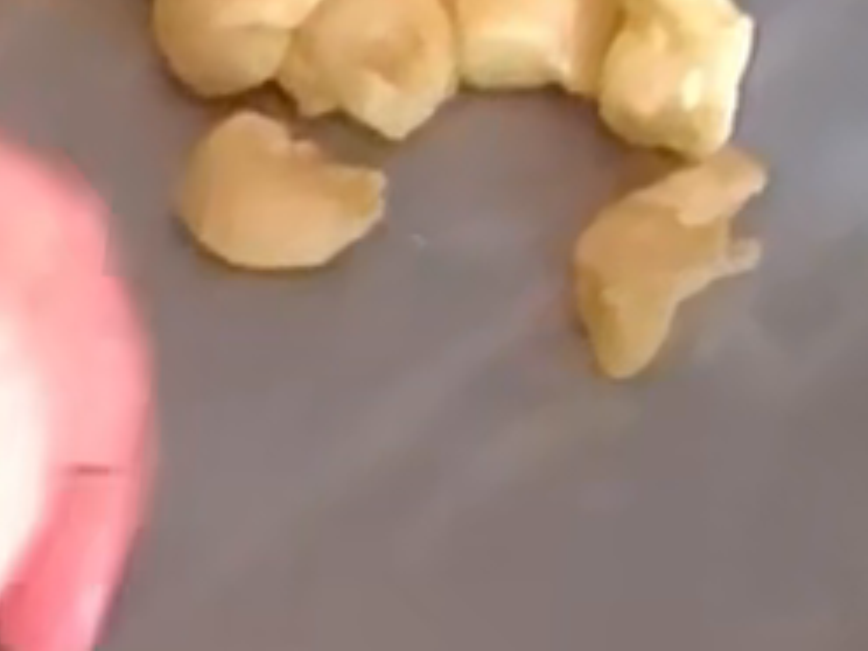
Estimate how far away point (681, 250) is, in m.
0.295
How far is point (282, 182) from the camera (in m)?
0.299
